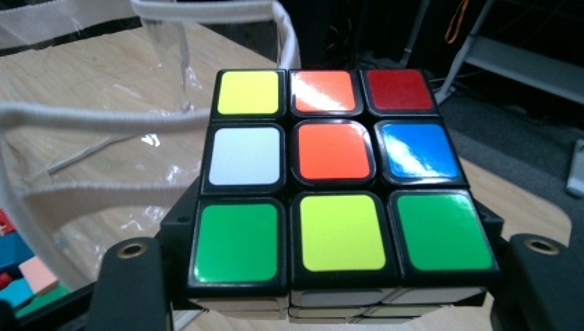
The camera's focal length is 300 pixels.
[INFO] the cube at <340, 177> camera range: 2.8 inches
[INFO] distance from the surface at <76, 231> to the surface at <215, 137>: 11.4 inches
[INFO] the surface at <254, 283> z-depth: 2.4 inches
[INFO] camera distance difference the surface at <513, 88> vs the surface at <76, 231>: 60.3 inches
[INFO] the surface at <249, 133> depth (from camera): 3.1 inches
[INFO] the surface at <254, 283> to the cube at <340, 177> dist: 1.2 inches
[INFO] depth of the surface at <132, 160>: 14.0 inches
